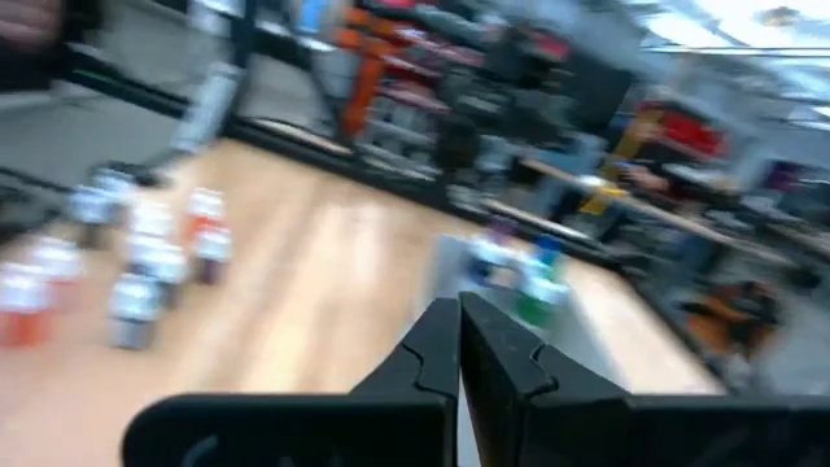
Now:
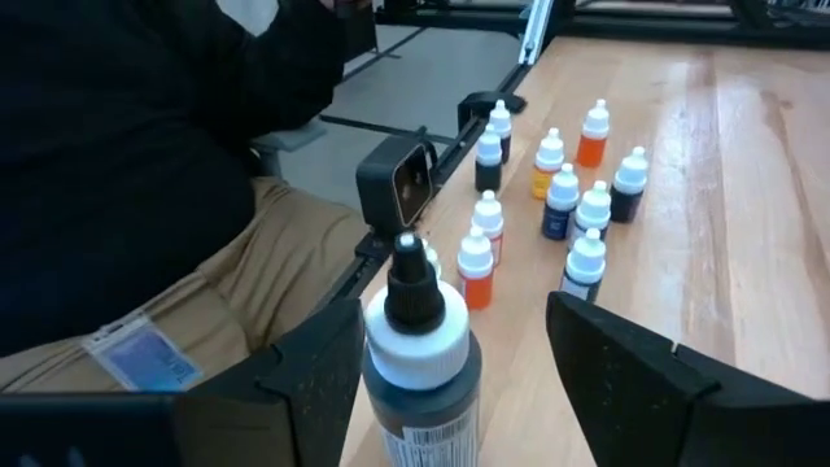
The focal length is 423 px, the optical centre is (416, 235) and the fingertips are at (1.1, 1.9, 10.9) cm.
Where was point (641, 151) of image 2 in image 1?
[229, 230]
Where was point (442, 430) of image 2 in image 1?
out of view
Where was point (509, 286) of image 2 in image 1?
[67, 328]
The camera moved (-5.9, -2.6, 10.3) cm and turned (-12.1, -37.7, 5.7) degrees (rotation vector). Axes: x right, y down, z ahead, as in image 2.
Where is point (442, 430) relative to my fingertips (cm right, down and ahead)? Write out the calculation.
Same point in image 1: out of view, so can't triangulate
Estimated depth ≈ 11.6 cm
Right of the camera = (x - centre x) × depth / focal length = (442 - 416) × 11.6 / 423 = 0.7 cm
Down from the camera = (y - centre y) × depth / focal length = (430 - 235) × 11.6 / 423 = 5.3 cm
Offset = (right, down, depth) - fingertips = (0.7, 5.3, 11.6) - (1.1, 1.9, 10.9) = (-0.4, 3.4, 0.7) cm
Is that point where the fingertips would close? no
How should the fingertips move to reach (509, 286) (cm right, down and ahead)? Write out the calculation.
Same point in image 1: (67, 328)
Lens distortion: small
Without the rotation = (67, 328) rotated by (12.1, 37.7, -5.7) degrees = (410, 238)
Shift in x = 410 - 509 = -99 px
Pixels from centre = 410 - 416 = -6 px
Depth = (focal length × move right - pixels from centre × move ahead) / shift = (423 × (-5.9) - (-6) × 10.3) / (-99) = (-2495.7 - (-61.8)) / (-99) = -2433.9 / (-99) = 24.6 cm
Right of the camera = (x - centre x) × depth / focal length = (509 - 416) × 24.6 / 423 = 5.4 cm
Down from the camera = (y - centre y) × depth / focal length = (286 - 235) × 24.6 / 423 = 3.0 cm
Offset = (right, down, depth) - fingertips = (5.4, 3.0, 24.6) - (1.1, 1.9, 10.9) = (4.3, 1.1, 13.7) cm
Is that point where the fingertips would close? no
